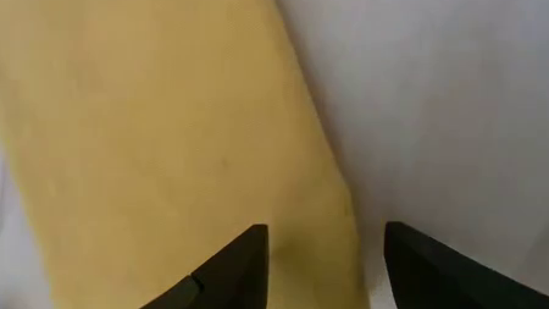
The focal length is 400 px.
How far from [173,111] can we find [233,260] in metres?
0.069

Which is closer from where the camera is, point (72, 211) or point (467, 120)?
point (467, 120)

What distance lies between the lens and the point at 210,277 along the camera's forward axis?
0.241 feet

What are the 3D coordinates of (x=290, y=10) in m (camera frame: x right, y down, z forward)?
(0.005, -0.042, 0.118)

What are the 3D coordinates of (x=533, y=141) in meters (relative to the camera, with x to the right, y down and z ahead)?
(0.067, -0.003, 0.099)

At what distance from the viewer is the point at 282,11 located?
0.390ft

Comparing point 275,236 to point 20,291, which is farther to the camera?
point 20,291

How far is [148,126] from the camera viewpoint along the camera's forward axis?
13.9 centimetres

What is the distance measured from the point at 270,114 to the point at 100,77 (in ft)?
0.219

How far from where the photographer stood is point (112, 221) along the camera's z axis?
0.500 ft

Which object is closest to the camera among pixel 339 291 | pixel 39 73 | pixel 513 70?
pixel 513 70

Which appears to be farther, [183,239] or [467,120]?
[183,239]

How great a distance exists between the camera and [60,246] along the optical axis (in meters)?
0.167

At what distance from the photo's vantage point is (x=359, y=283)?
12.2 cm

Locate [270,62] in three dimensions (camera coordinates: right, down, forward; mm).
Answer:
(-1, -27, 119)

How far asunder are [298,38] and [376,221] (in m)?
0.060

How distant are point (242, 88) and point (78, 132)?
7.1 centimetres

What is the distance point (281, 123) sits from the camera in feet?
0.395

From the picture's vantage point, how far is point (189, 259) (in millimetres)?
142

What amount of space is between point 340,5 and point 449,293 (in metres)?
0.081

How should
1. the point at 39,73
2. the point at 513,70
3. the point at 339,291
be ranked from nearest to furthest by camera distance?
the point at 513,70 → the point at 339,291 → the point at 39,73

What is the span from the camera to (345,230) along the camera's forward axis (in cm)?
12.0

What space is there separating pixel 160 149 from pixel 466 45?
0.100 metres
